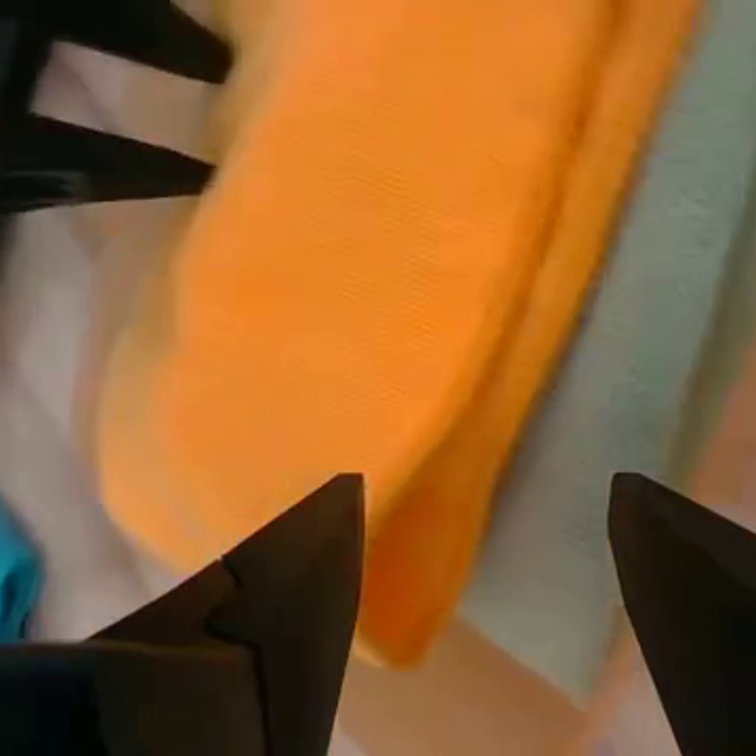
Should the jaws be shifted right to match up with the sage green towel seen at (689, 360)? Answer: yes
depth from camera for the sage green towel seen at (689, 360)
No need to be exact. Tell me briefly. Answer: The depth is 168 millimeters.
